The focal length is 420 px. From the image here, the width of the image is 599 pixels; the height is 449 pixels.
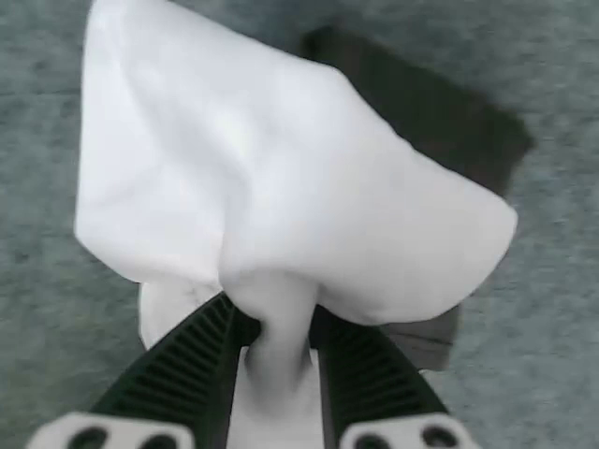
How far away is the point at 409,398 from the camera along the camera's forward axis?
85 mm

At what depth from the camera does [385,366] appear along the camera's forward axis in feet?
0.313

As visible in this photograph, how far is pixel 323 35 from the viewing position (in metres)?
0.245

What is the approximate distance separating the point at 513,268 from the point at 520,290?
0.059 feet

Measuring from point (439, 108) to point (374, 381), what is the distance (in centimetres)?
19.8

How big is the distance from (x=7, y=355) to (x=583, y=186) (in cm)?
38.4

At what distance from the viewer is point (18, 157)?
22.5cm

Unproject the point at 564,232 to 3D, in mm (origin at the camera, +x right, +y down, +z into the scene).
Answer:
(182, 5, 302)

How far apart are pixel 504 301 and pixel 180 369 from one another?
0.269m

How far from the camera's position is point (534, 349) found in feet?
1.028

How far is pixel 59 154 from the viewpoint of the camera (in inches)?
9.02

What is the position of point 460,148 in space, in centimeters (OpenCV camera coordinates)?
(9.0, -4.6, 25.3)

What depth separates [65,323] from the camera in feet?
0.798

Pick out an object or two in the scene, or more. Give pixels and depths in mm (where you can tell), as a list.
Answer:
- white shirt (280,188)
- dark shirt (430,113): 246 mm

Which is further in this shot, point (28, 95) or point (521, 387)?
point (521, 387)

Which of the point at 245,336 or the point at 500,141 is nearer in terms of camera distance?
the point at 245,336

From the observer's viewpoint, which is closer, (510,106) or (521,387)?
(510,106)

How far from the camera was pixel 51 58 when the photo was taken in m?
0.221
